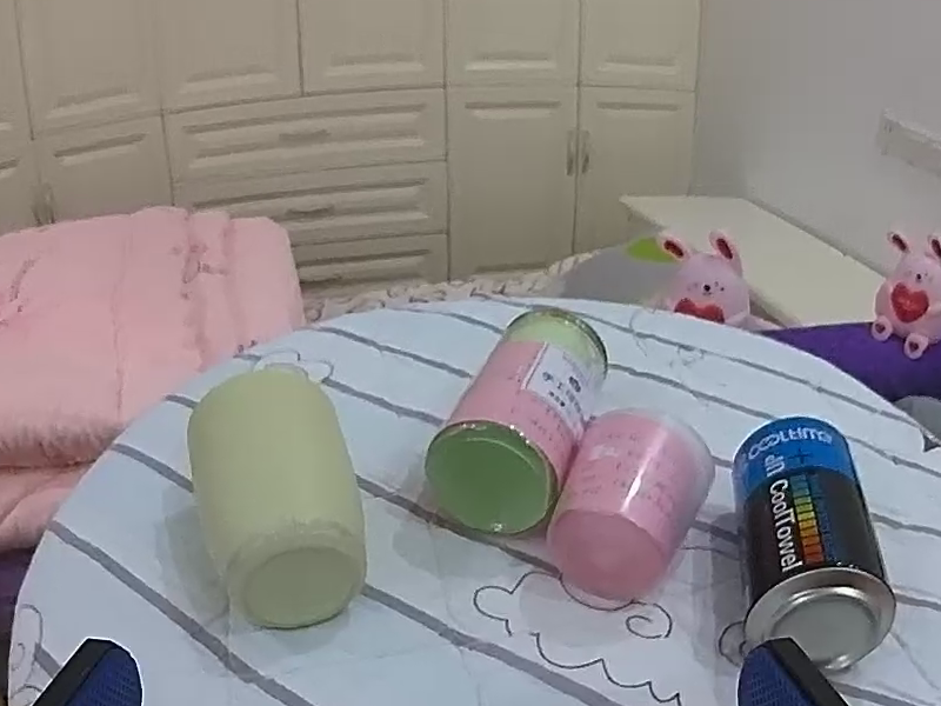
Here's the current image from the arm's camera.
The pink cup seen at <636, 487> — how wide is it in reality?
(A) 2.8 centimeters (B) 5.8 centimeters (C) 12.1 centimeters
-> B
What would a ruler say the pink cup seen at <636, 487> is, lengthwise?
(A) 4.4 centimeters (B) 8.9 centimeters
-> B
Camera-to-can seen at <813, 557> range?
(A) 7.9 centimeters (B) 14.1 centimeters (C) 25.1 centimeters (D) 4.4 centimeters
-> C
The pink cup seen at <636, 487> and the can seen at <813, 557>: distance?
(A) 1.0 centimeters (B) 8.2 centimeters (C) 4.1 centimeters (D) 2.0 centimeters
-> B
